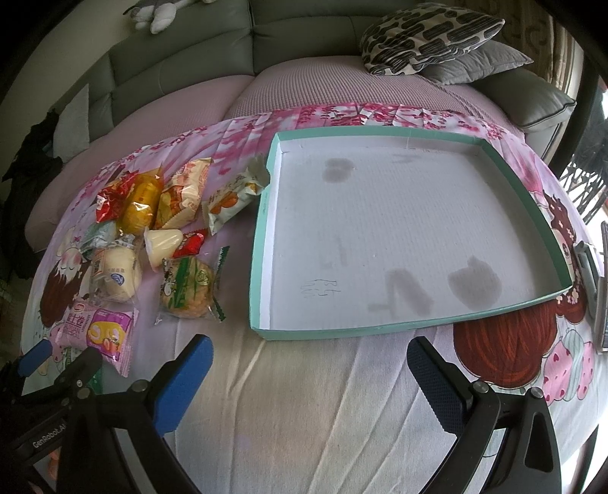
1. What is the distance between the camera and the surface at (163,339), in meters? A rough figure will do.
About 0.17 m.
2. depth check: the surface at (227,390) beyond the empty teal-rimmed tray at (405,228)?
no
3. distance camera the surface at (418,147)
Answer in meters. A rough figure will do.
It's roughly 0.25 m from the lens.
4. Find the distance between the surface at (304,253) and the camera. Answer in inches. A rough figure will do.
The camera is 7 in from the surface at (304,253).
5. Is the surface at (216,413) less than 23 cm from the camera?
yes
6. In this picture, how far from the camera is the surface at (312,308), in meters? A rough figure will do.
Maybe 0.17 m.
